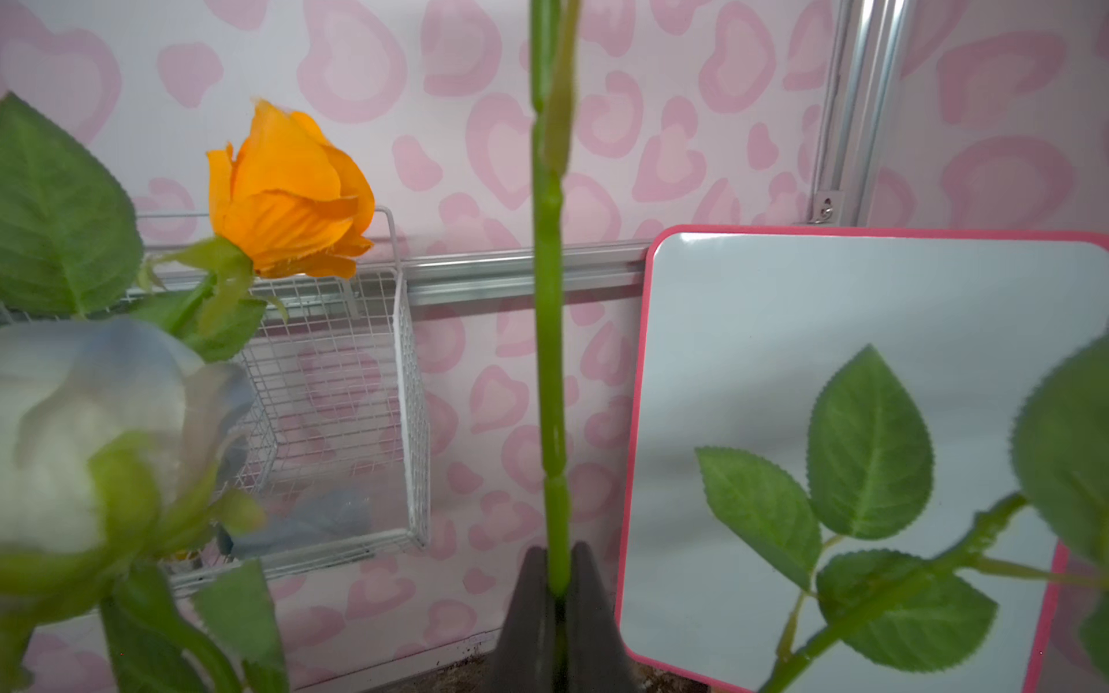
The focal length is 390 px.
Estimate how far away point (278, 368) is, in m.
0.31
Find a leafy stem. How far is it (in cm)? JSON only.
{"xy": [991, 521], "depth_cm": 10.6}
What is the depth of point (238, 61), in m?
0.25
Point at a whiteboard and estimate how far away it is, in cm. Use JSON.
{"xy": [764, 304], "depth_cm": 28.9}
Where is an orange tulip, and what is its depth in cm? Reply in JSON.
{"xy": [290, 196], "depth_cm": 15.1}
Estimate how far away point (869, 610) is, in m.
0.12
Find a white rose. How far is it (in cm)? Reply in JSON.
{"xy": [94, 381], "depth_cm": 9.6}
